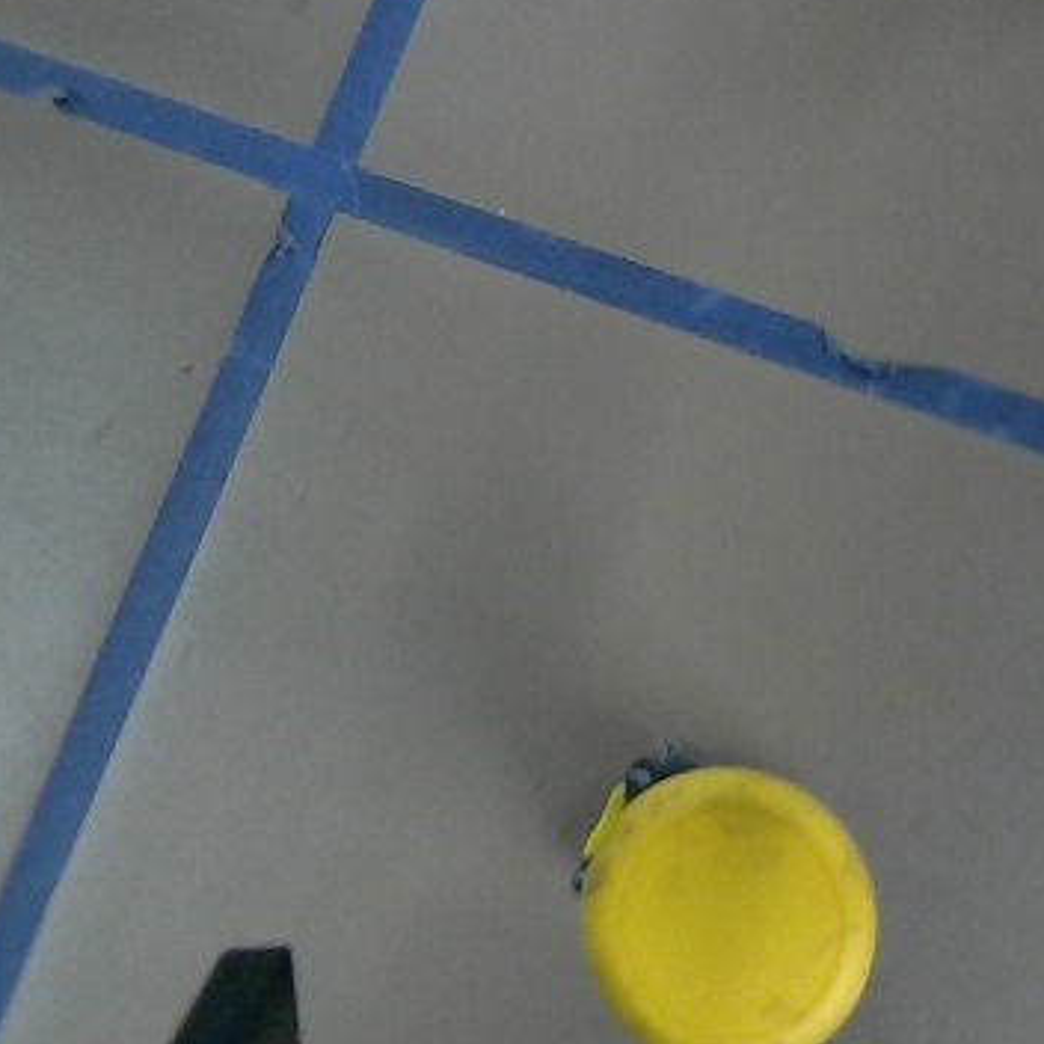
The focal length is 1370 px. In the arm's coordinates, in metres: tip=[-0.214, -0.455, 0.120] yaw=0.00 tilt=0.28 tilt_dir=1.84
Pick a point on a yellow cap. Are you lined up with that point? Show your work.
Yellow cap: at (728, 885)
Where the gripper would land: (713, 920)
Error right in the picture ≈ 0.003 m
Error up in the picture ≈ 0.006 m
Picture right, in the arm's axes = (cos(yaw), sin(yaw)) = (cos(0.00), sin(0.00)) = (1.000, 0.000)
Picture up, in the arm's axes = (-sin(yaw), cos(yaw)) = (0.000, 1.000)
Move = error right × picture right + error up × picture up = 0.003 × (1.000, 0.000) + 0.006 × (0.000, 1.000) = (0.003, 0.006) m
Target = tip + move = (-0.214, -0.455) + (0.003, 0.006) = (-0.211, -0.449) m
Distance to move = √(0.003² + 0.006²) = 0.007 m
Lined up (within 0.02 m)? 0.007 < 0.02, so yes
